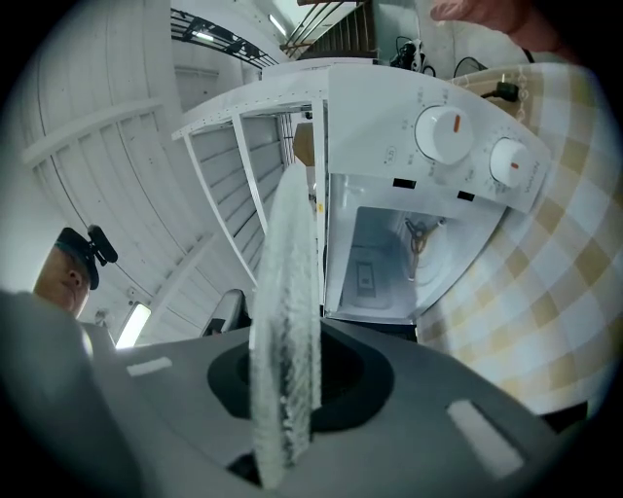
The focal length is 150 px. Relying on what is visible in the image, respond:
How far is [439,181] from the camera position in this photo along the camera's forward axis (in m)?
0.087

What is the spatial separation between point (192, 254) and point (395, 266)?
2300 mm

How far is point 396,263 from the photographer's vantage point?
0.411 meters

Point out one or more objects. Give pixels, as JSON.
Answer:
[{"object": "checked cloth", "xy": [551, 291]}, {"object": "plate", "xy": [289, 291]}]

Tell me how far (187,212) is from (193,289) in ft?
3.788

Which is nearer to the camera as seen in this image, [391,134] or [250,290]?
[391,134]

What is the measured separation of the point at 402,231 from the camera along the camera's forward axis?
1.302 ft

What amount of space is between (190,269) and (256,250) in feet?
3.141

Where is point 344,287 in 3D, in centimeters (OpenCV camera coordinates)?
(10.1, 11.9, 40.7)

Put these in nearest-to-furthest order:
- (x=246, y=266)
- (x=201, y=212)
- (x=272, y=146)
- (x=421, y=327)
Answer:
(x=421, y=327)
(x=272, y=146)
(x=246, y=266)
(x=201, y=212)

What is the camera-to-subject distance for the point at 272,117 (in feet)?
2.941

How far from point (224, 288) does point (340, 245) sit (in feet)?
10.023

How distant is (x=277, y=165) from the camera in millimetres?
1160

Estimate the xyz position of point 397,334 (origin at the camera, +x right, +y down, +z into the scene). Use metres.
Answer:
(0.216, 0.214, 0.294)

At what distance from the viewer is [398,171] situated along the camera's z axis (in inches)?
3.65

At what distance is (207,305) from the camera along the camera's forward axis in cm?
216.6

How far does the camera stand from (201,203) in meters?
1.745

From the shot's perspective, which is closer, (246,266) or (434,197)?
(434,197)
